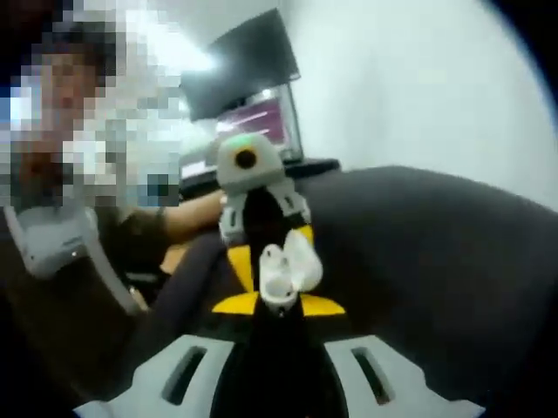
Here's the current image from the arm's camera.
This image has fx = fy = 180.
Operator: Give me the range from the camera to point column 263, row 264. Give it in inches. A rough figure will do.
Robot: It's about 5 in away.
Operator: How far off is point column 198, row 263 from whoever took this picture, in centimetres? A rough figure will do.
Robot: 20 cm.
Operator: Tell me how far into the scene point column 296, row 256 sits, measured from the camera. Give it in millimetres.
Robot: The depth is 106 mm.
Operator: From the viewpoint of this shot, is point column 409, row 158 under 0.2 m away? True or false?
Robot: False
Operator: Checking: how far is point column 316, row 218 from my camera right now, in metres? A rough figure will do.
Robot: I'd estimate 0.28 m.
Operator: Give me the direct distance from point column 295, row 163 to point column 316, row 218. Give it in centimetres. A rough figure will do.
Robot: Straight line: 116 cm.
